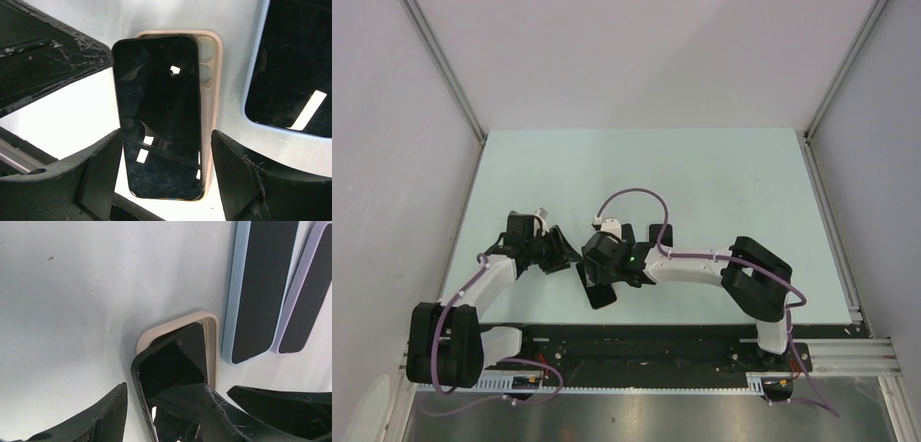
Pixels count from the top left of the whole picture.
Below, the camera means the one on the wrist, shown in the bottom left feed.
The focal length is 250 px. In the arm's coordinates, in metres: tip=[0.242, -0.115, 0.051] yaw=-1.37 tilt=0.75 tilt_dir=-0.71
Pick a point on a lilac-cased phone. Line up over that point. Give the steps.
Lilac-cased phone: at (313, 280)
Going straight down, the gripper lands at: (139, 372)
Offset right in the picture: about 0.238 m
Offset up in the picture: about 0.037 m
Picture right, in the arm's axes = (cos(yaw), sin(yaw)) = (cos(-1.37), sin(-1.37)) = (0.199, -0.980)
Picture up, in the arm's axes = (-sin(yaw), cos(yaw)) = (0.980, 0.199)
Move = offset right * picture right + offset up * picture up = 0.238 * (0.199, -0.980) + 0.037 * (0.980, 0.199) = (0.084, -0.226) m
New position = tip + move = (0.242, -0.115) + (0.084, -0.226) = (0.326, -0.341) m
Length of the move = sqrt(0.084^2 + (-0.226)^2) = 0.241 m
Lined up before the move (within 0.02 m)? 0.241 >= 0.02, so no
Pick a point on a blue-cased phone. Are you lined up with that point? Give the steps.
Blue-cased phone: at (262, 280)
Going straight down, the gripper lands at: (139, 372)
Offset right in the picture: about 0.137 m
Offset up in the picture: about 0.046 m
Picture right, in the arm's axes = (cos(yaw), sin(yaw)) = (cos(-1.37), sin(-1.37)) = (0.199, -0.980)
Picture up, in the arm's axes = (-sin(yaw), cos(yaw)) = (0.980, 0.199)
Move = offset right * picture right + offset up * picture up = 0.137 * (0.199, -0.980) + 0.046 * (0.980, 0.199) = (0.072, -0.125) m
New position = tip + move = (0.242, -0.115) + (0.072, -0.125) = (0.314, -0.240) m
Length of the move = sqrt(0.072^2 + (-0.125)^2) = 0.144 m
Lined up (within 0.02 m)? 0.144 >= 0.02, so no
